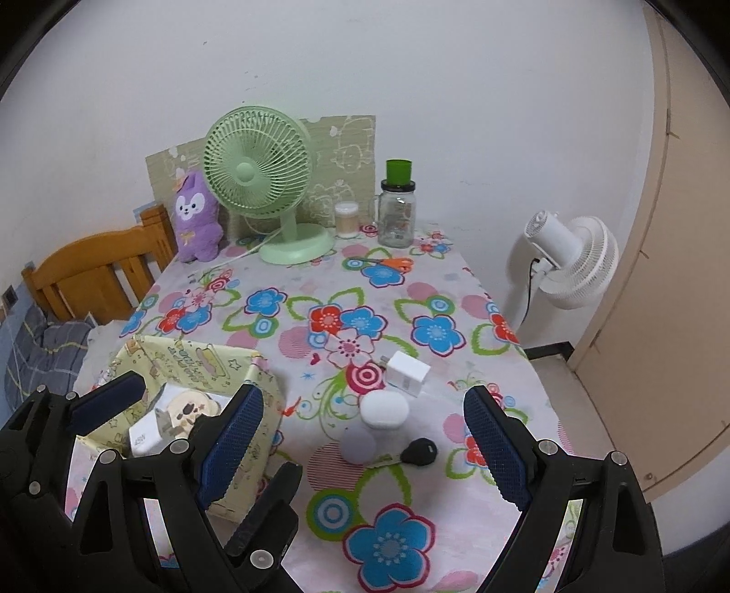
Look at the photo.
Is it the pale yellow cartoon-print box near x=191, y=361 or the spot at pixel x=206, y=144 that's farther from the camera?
the spot at pixel x=206, y=144
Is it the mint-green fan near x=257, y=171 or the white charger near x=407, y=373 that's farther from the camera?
the mint-green fan
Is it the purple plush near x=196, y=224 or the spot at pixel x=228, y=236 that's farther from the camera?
the spot at pixel x=228, y=236
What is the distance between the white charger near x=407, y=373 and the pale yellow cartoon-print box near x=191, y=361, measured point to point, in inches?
9.6 in
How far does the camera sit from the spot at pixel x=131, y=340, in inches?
10.2 in
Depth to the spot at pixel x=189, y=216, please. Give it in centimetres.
53.0 cm
